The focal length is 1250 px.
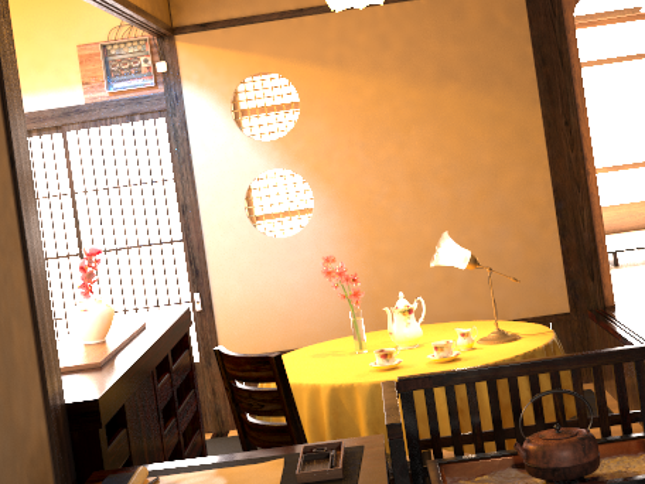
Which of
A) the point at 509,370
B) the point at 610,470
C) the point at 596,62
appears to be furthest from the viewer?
the point at 596,62

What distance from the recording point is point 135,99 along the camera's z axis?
7.62 meters

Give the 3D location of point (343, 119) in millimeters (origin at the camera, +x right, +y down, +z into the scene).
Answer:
(125, -746, 7607)

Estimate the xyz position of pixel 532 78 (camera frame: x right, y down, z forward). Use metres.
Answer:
(1.27, -0.99, 7.56)

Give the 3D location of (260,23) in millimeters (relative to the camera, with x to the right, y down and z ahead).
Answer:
(-375, -1333, 7569)

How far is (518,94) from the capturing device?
7.57 meters

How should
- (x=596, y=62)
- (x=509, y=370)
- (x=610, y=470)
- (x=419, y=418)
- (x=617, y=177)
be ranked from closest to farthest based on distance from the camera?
(x=610, y=470)
(x=509, y=370)
(x=419, y=418)
(x=596, y=62)
(x=617, y=177)

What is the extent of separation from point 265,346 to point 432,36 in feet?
7.04

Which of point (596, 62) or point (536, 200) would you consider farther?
point (596, 62)

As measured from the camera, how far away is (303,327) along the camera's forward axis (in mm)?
7716

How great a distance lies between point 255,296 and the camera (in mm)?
7709

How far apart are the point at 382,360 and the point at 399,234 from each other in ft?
8.13

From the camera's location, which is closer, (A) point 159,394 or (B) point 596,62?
(A) point 159,394

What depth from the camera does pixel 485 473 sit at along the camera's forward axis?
352 cm

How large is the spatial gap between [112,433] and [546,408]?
187 centimetres

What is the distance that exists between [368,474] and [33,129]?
4921 millimetres

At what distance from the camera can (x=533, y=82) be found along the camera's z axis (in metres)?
7.56

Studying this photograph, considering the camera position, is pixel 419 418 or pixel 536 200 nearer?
pixel 419 418

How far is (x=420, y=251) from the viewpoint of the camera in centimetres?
766

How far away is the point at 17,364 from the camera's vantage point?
11.6ft

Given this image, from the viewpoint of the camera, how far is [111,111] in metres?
7.63

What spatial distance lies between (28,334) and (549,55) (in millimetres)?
4673

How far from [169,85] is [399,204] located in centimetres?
158
